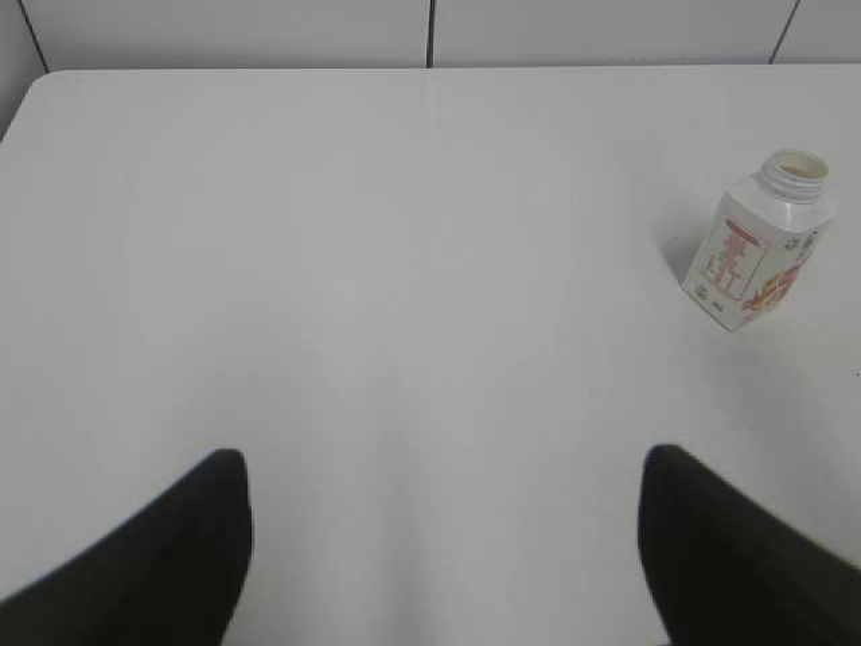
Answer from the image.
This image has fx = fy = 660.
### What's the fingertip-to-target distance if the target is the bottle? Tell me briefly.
approx 0.325m

